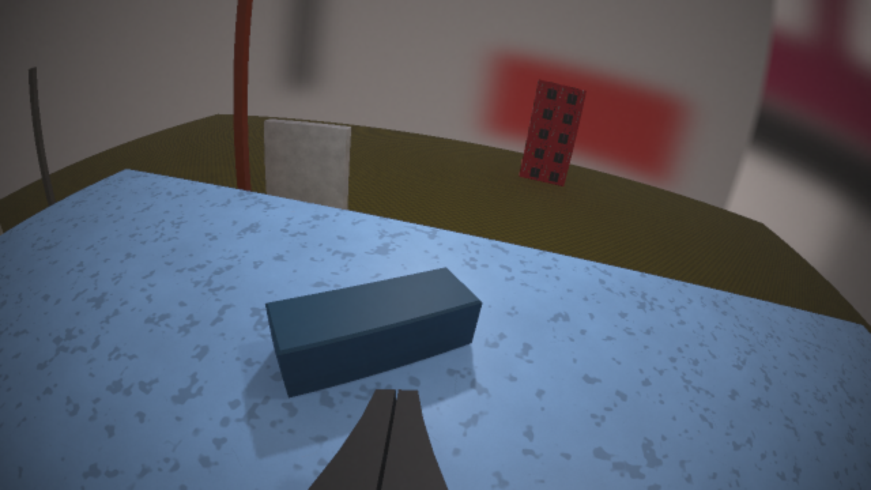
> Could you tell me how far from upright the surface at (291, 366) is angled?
0°
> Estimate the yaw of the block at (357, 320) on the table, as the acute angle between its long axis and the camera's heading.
56°
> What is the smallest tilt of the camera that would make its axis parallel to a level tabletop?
29°
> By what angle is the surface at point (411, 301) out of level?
0°
